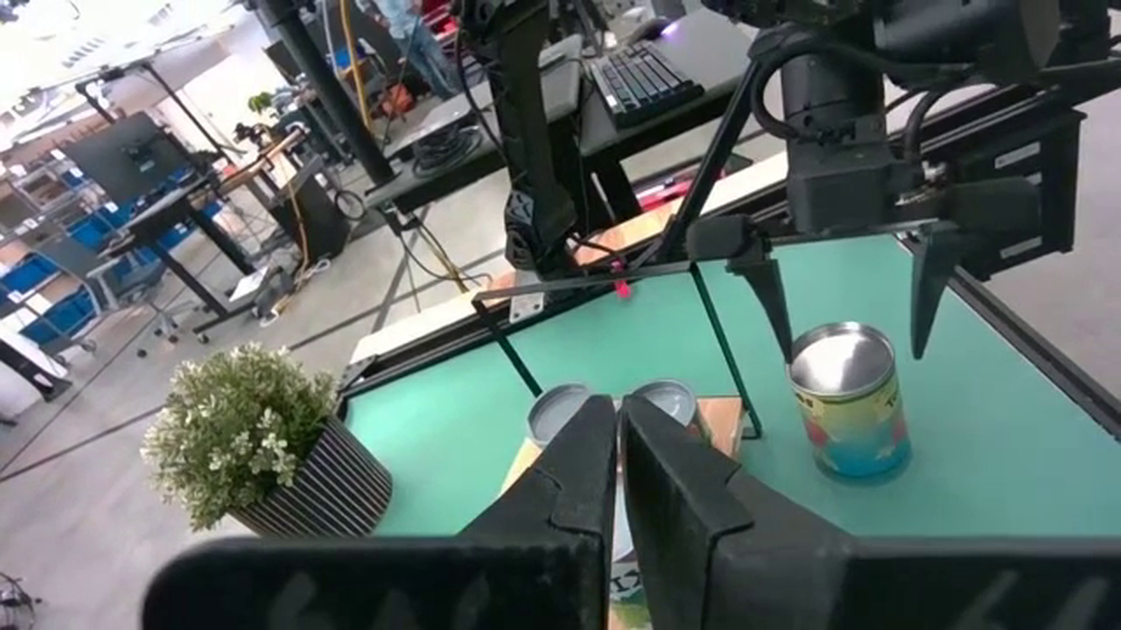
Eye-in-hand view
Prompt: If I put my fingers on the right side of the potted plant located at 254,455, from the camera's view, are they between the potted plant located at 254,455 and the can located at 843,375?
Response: Yes

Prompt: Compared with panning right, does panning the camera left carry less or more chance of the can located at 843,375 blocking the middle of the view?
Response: Less

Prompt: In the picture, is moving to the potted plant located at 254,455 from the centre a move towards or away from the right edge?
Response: Away from

